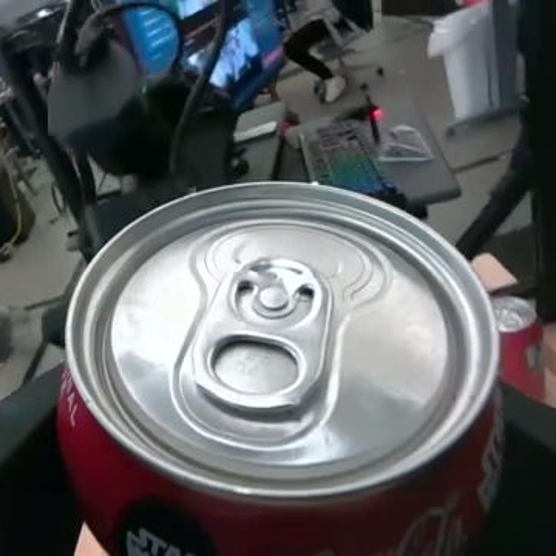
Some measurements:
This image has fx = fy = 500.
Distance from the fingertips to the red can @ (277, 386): 4.9 cm.
